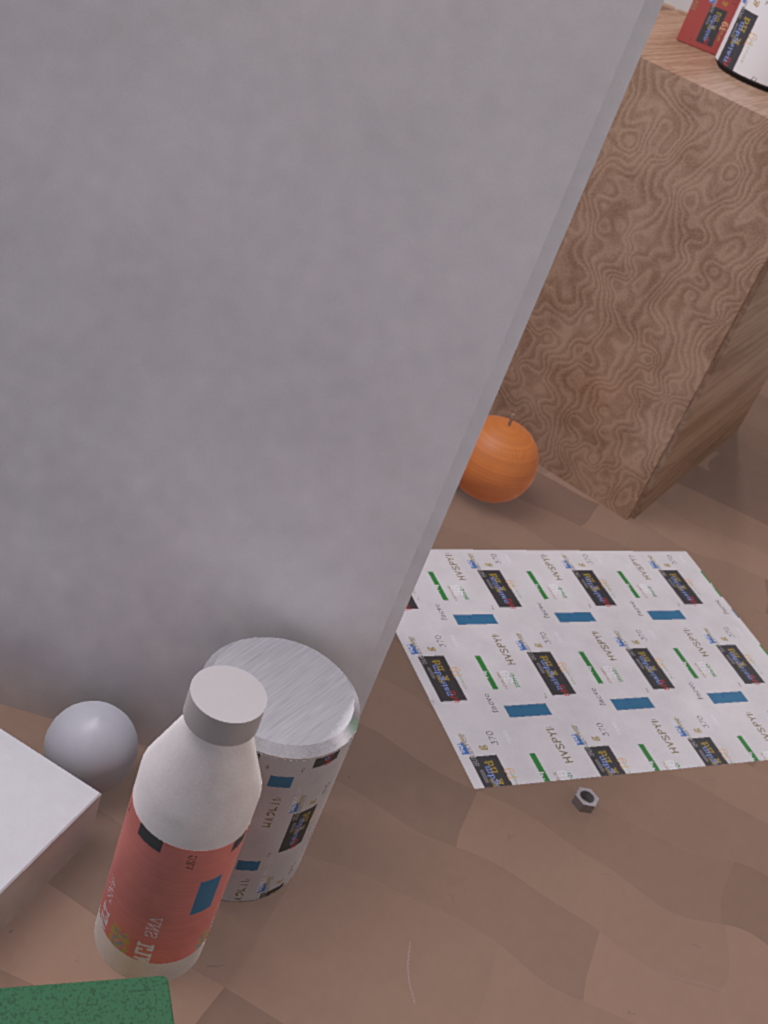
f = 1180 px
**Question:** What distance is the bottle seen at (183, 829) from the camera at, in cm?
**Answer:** 46.0 centimeters

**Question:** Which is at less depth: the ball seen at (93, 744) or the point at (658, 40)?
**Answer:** The ball seen at (93, 744)

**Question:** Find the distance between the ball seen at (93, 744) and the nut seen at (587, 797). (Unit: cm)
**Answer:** 29.3 centimeters

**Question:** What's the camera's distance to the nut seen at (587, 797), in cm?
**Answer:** 69.1 centimeters

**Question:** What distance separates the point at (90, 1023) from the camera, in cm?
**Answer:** 46.0 centimeters

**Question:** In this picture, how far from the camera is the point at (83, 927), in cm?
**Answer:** 53.0 centimeters

